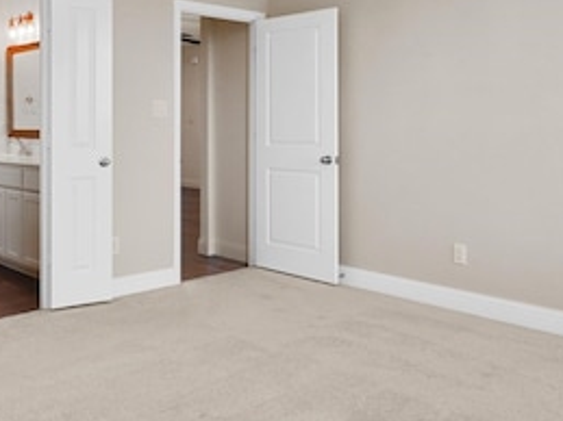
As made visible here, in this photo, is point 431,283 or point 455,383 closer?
point 455,383

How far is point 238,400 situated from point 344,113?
2.73 metres

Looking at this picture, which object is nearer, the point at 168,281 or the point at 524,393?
the point at 524,393

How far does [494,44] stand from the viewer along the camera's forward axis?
4276mm

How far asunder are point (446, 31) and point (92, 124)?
2.52 metres

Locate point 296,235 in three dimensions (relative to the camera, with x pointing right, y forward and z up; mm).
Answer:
(102, 5367, -175)

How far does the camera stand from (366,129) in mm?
5034

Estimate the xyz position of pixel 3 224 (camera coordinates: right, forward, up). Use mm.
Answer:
(-2392, 5470, -117)

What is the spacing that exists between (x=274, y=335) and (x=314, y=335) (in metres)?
0.23

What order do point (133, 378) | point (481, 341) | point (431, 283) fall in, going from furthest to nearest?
point (431, 283), point (481, 341), point (133, 378)

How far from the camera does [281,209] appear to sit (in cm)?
545

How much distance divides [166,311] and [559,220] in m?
2.49

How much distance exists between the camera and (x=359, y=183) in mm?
5113

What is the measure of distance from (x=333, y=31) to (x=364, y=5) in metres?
0.30

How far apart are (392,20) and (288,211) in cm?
172

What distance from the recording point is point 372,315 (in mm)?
4418

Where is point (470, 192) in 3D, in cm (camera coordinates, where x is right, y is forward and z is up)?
(123, 451, 15)

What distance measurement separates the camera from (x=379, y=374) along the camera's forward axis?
3.43 metres

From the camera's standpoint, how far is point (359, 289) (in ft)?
16.7

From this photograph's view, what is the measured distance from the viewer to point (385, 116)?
490 centimetres

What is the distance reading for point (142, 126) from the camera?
477 centimetres

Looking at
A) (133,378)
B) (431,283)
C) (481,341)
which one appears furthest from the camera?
(431,283)

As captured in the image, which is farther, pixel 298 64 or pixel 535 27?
pixel 298 64
